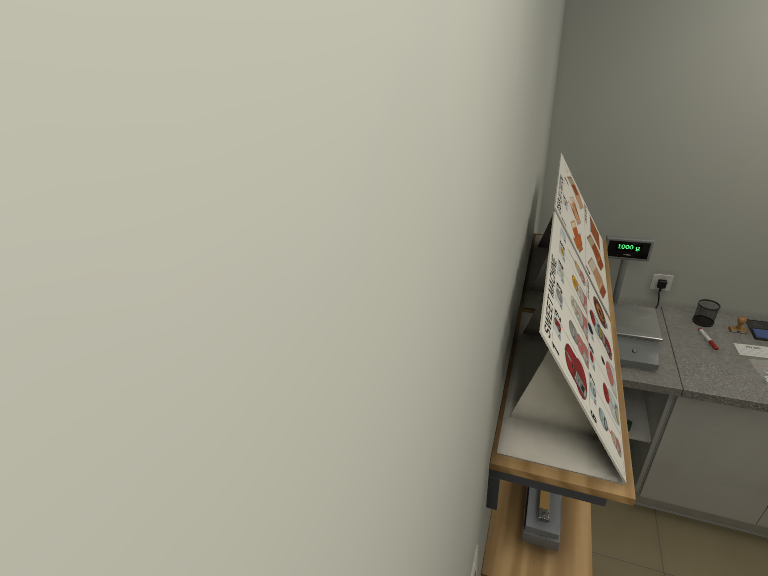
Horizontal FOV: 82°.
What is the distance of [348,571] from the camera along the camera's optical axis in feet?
0.440

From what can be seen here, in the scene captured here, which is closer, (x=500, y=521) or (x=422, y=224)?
(x=422, y=224)

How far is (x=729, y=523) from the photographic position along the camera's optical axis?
6.693 feet

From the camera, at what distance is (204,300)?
6.2 cm

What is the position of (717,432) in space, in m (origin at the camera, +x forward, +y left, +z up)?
(1.738, -1.322, -0.573)

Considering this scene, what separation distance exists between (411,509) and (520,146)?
0.459 metres

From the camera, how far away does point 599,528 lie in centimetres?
209.6

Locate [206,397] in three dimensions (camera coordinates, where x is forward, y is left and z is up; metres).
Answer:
(0.065, 0.026, -0.016)

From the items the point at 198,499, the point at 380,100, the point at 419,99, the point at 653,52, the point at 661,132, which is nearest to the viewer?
the point at 198,499

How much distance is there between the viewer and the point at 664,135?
1.752 metres

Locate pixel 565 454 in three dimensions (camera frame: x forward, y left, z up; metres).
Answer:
(0.718, -0.297, -0.273)

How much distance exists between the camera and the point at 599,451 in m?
0.718

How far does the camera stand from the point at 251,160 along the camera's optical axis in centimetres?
6.8

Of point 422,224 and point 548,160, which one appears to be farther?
point 548,160

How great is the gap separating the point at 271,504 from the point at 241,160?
65mm

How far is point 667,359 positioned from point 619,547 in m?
0.930

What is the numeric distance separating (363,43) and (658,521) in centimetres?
267.3

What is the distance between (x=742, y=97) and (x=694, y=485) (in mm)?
1592

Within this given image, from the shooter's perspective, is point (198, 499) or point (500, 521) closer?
point (198, 499)

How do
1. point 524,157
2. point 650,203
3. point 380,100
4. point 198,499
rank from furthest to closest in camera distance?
point 650,203 → point 524,157 → point 380,100 → point 198,499

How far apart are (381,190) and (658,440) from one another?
222.7cm

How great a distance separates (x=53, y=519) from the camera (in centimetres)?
4.5

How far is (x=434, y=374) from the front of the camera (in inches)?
8.63
